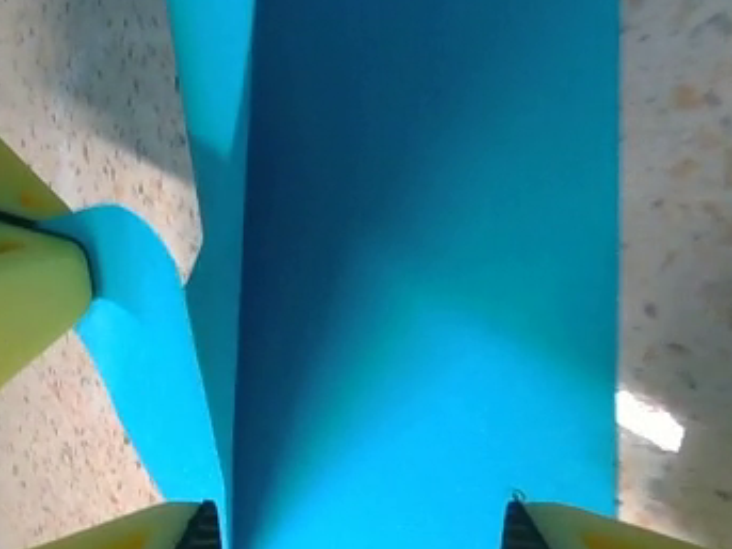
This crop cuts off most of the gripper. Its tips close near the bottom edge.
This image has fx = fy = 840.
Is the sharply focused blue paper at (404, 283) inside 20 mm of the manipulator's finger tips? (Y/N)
N
